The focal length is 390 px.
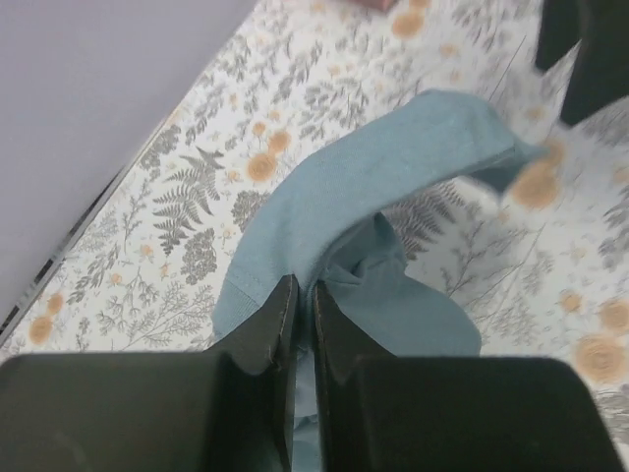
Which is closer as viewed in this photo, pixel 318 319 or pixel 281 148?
pixel 318 319

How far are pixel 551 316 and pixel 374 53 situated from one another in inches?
14.57

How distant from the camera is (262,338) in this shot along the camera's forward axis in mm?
86

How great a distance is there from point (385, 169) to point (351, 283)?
51mm

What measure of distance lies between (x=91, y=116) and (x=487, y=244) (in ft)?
1.689

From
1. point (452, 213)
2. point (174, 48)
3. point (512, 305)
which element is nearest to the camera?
point (512, 305)

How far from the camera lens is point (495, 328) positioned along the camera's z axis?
0.373 m

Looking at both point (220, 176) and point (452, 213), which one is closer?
point (452, 213)

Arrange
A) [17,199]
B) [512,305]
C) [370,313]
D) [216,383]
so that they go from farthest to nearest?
[17,199], [512,305], [370,313], [216,383]

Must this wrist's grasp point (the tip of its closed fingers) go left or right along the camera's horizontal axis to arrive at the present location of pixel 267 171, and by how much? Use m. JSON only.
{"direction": "left", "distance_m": 0.049}

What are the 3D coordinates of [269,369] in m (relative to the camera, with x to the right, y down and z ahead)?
(-0.007, 0.023, 0.069)

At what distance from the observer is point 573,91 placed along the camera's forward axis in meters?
0.269

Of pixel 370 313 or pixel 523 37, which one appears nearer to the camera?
pixel 370 313

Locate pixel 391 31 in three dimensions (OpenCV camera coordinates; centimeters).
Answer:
(11.0, -27.0, 49.7)

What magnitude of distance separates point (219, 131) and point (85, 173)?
204 mm

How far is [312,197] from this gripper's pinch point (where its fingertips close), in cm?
4.1

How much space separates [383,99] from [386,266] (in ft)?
1.177

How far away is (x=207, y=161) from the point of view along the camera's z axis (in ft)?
1.730

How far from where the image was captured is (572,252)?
1.220ft

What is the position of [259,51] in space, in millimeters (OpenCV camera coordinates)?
(-67, -271, 553)

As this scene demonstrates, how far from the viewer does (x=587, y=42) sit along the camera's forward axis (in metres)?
0.242

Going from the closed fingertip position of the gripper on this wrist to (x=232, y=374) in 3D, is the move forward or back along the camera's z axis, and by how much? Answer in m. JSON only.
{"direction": "back", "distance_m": 0.108}

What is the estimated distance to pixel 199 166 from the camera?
52.9cm

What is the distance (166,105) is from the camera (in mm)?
577

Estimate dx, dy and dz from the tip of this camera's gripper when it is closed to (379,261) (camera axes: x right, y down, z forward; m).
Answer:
(0.034, -0.008, 0.023)

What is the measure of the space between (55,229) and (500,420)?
65.4cm

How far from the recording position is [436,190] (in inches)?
16.77
